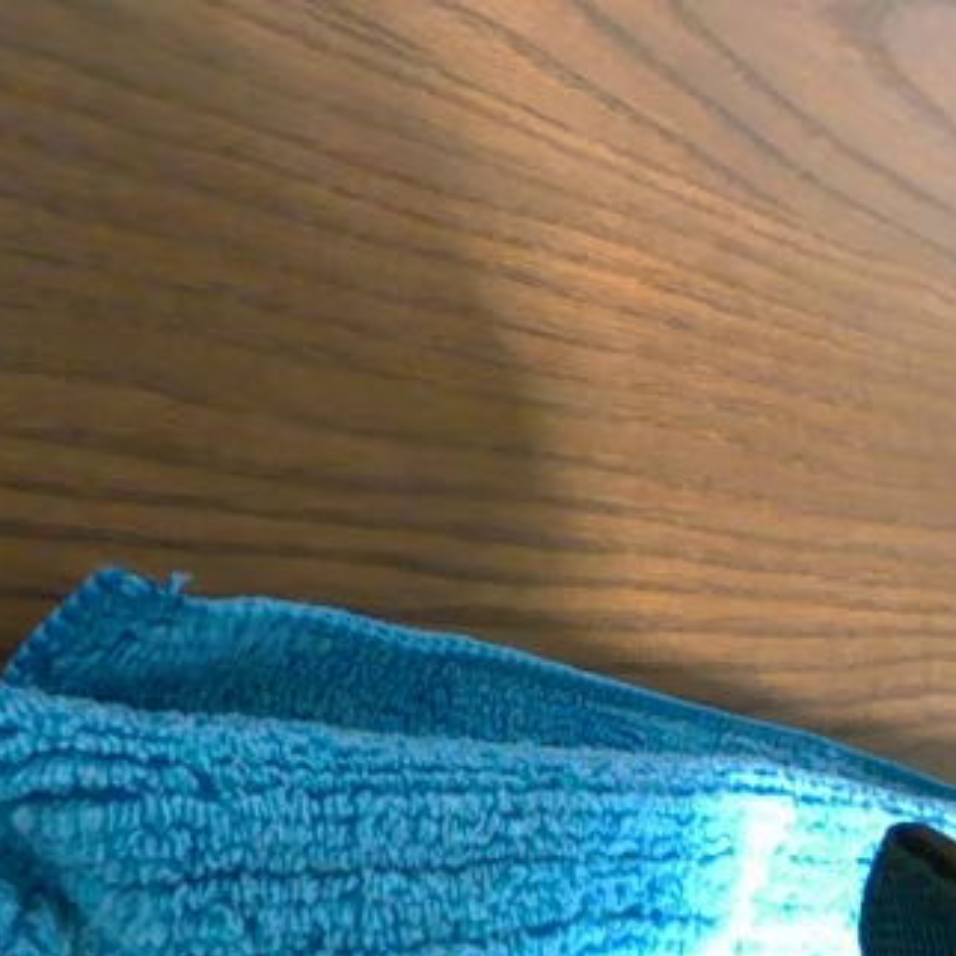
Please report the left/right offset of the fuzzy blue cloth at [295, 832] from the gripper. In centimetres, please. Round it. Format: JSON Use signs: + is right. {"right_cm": -1}
